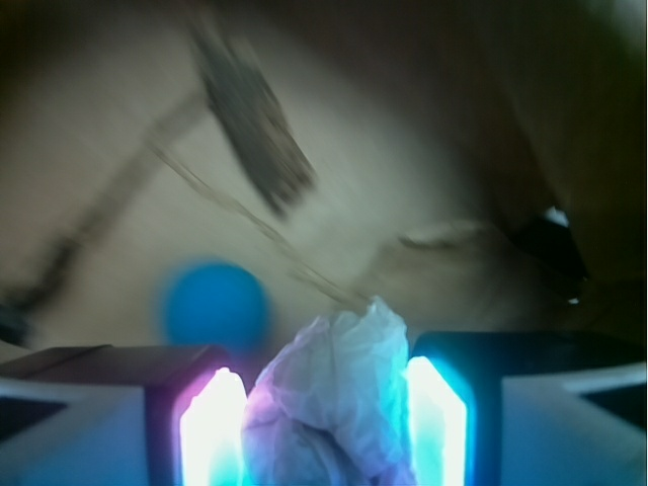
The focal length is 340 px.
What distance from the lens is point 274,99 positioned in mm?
126

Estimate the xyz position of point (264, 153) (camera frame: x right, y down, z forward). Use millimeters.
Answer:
(-16, -36, 127)

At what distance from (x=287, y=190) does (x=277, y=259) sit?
0.031 metres

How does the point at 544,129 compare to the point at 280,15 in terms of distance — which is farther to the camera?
the point at 280,15

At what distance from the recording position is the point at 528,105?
94 millimetres

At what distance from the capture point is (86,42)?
5.14 inches

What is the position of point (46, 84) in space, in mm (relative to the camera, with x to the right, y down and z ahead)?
(-112, -70, 131)

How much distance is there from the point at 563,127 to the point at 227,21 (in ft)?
0.423

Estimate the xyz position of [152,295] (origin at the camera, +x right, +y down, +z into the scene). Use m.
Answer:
(-0.066, 0.020, 0.140)

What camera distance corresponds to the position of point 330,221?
0.478ft

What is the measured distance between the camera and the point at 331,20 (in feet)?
0.416

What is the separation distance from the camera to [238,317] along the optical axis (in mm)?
144

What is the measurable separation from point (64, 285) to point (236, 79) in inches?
4.37

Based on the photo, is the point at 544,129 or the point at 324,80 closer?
the point at 544,129

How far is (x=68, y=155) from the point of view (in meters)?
0.133

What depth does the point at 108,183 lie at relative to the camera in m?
0.135

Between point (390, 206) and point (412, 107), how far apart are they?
1.66 inches

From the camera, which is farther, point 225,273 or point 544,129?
point 225,273

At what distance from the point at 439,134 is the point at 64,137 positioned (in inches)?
6.27

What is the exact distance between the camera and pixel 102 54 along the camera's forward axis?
13.1 centimetres

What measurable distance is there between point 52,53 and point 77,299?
0.106m
